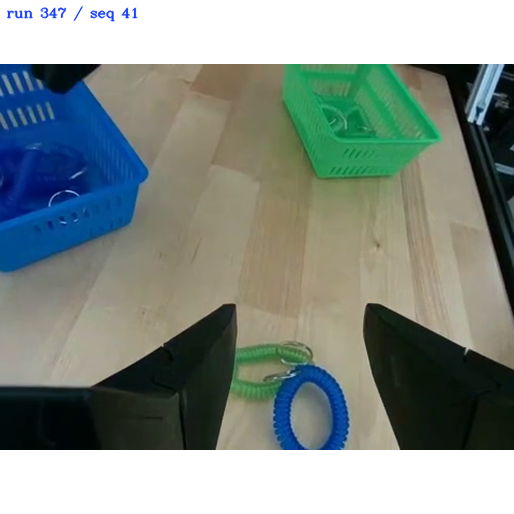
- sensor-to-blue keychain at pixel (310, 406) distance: 226 millimetres
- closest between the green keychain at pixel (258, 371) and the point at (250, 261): The green keychain at pixel (258, 371)
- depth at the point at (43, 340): 215 millimetres
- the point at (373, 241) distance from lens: 314 millimetres
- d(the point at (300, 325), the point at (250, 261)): 63 millimetres
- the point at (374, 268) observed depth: 298 millimetres
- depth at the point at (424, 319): 280 millimetres
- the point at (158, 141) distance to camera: 328 millimetres
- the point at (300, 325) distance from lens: 256 millimetres
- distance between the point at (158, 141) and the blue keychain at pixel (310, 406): 264 millimetres
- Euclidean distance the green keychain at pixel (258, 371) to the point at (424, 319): 146 millimetres
